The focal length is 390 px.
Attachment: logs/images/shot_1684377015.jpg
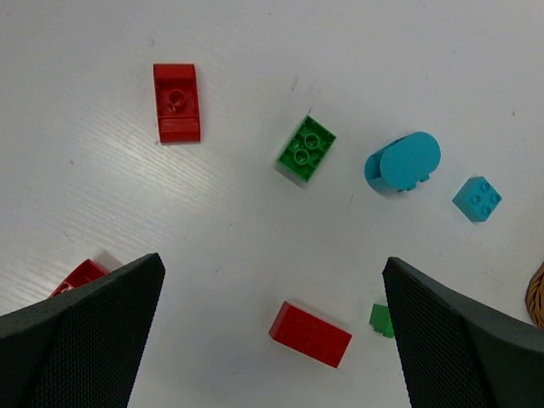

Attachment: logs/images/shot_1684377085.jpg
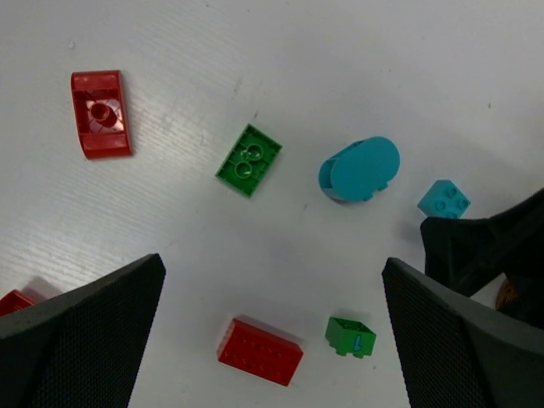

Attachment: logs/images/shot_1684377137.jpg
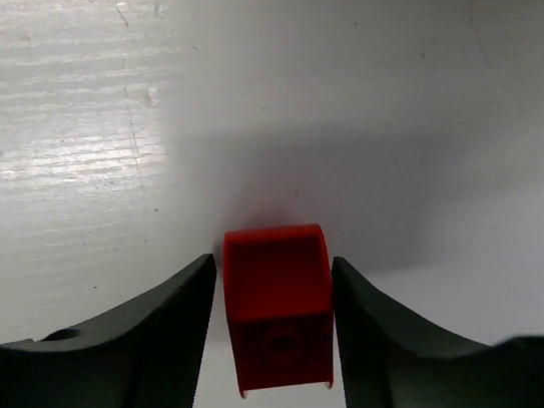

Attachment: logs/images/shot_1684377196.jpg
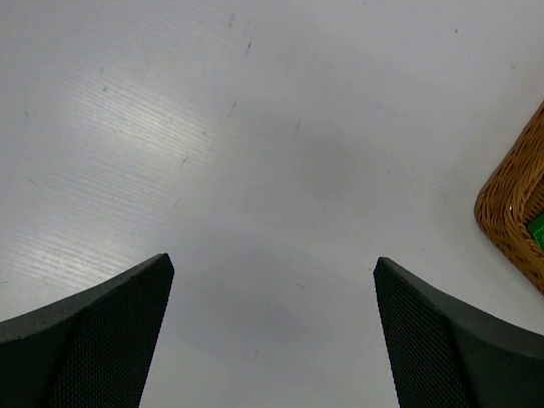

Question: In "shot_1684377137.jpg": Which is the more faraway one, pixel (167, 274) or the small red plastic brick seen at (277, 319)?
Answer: Pixel (167, 274).

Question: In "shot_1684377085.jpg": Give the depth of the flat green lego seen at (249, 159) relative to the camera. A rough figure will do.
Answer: About 12 inches.

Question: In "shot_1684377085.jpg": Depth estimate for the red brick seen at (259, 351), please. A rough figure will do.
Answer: About 12 inches.

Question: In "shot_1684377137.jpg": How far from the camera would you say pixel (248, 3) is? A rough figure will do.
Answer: About 4 inches.

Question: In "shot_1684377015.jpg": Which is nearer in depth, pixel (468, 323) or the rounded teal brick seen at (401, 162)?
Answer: Pixel (468, 323).

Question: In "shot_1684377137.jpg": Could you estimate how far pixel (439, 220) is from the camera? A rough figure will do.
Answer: About 6 inches.

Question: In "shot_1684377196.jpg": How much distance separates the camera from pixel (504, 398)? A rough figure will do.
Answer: About 2 inches.

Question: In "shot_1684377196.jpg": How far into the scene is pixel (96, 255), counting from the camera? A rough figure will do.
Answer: About 14 inches.

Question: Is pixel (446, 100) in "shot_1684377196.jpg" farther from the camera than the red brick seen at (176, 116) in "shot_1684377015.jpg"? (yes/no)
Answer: Yes.

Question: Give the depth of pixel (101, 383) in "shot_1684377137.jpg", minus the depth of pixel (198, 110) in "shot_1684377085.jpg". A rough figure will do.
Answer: -10 inches.

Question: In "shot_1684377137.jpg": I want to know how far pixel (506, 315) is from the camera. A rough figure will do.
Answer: About 7 inches.

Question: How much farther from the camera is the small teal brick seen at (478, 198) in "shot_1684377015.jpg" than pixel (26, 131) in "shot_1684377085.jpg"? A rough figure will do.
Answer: 3 inches.

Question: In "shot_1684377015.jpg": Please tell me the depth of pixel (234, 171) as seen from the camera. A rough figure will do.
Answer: About 13 inches.

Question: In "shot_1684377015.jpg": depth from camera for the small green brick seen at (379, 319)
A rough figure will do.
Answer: About 13 inches.

